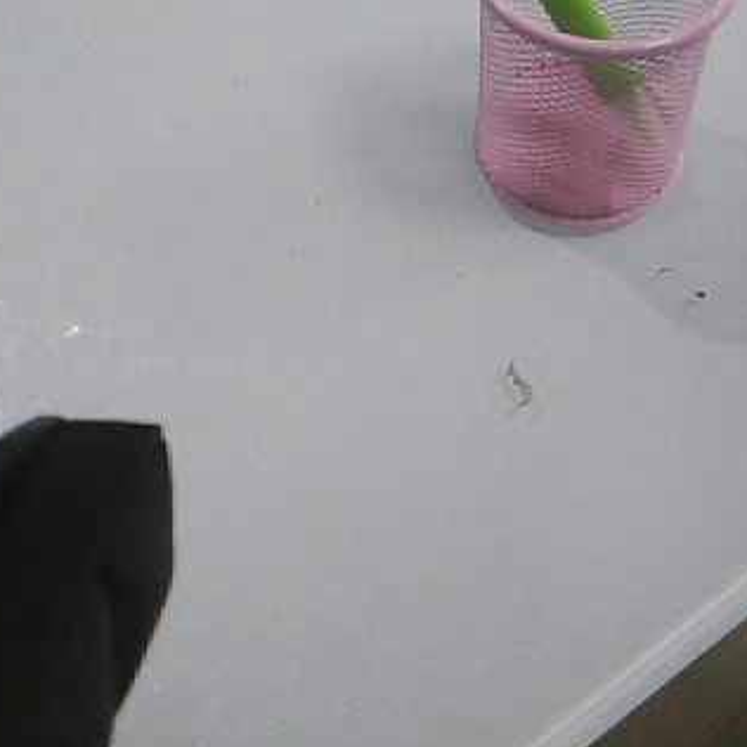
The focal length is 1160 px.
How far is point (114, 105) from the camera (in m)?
0.459
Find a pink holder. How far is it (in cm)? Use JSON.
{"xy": [580, 135], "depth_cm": 39.0}
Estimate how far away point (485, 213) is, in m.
0.435
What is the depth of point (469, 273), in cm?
42.0
